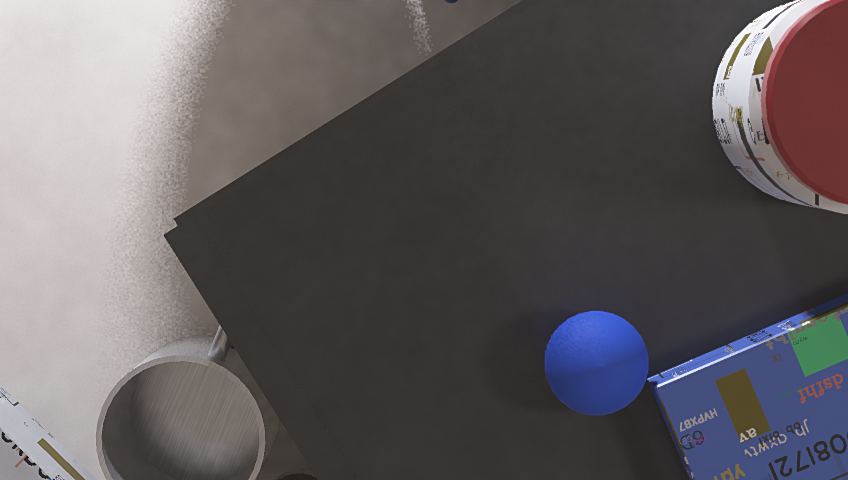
- Straight-line distance, the ball at 596,363 to the spot at 633,405? Tell me briefly.
- Estimated: 2.0 inches.
- how much behind the ball at 596,363 is the mug at 186,416
Answer in a sentence.
- My estimate is 12.9 inches.
- Which lies at a shorter distance from the camera: the spot at 633,405 or the spot at 123,430? Answer in a sentence.
- The spot at 633,405 is closer to the camera.
- I'm trying to figure out if the spot at 637,367 or the spot at 220,171 is closer to the camera. Which? Tell me briefly.
- The spot at 637,367, I think.
- Between the mug at 186,416 and the spot at 637,367, how far is it? Tell me briefly.
- Just about 15.4 inches.
- How far apart, point to point, are the spot at 220,171 and the spot at 658,243? Answer in a sentence.
- My estimate is 14.1 inches.
- What distance is there between the spot at 452,378 and the spot at 123,430? Tell me briefly.
- Estimated: 12.4 inches.
